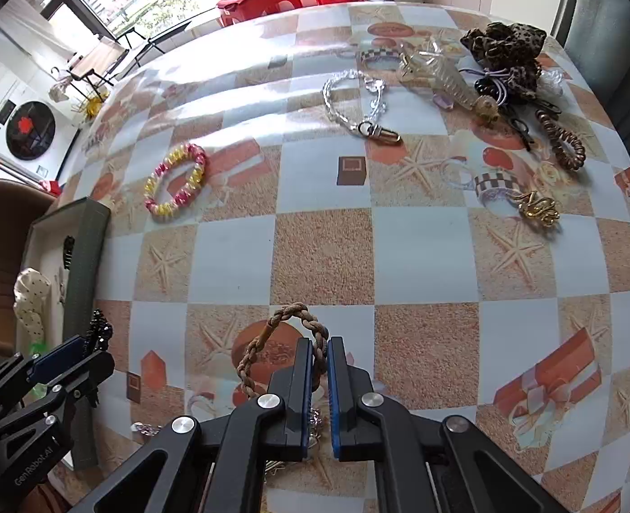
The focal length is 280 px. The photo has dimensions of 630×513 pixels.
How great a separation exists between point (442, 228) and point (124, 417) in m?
0.30

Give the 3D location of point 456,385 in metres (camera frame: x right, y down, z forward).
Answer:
(0.084, 0.075, 0.136)

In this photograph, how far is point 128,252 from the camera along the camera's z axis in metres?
0.22

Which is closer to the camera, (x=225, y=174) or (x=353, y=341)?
(x=353, y=341)

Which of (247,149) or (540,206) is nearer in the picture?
(540,206)

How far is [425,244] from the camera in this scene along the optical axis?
16.6cm

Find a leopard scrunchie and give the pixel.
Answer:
[502,54]

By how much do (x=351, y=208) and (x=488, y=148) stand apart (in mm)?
124

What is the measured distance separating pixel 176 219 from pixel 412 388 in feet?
0.72

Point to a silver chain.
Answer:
[356, 100]

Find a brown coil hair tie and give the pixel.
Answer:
(561,142)

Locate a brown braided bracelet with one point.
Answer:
(279,335)

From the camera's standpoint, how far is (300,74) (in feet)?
0.78

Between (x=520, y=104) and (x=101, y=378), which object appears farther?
(x=520, y=104)

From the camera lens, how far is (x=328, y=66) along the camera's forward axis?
0.23m

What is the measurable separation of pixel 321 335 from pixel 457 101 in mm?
220

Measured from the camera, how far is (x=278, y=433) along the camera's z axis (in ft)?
0.20

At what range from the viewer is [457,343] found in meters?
0.14

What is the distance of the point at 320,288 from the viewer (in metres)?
0.17

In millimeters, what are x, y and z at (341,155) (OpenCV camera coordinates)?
(20, -75, 197)

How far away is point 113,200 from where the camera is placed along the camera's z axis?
0.822 feet
